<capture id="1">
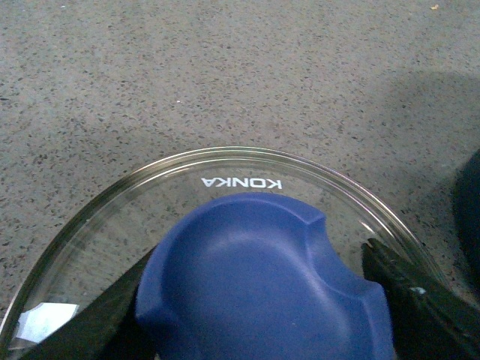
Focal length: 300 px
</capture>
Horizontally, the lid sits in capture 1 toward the left.
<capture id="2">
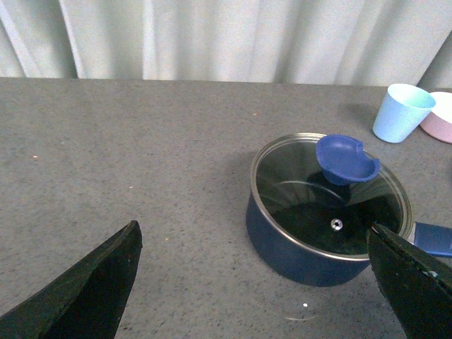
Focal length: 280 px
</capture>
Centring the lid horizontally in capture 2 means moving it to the left.
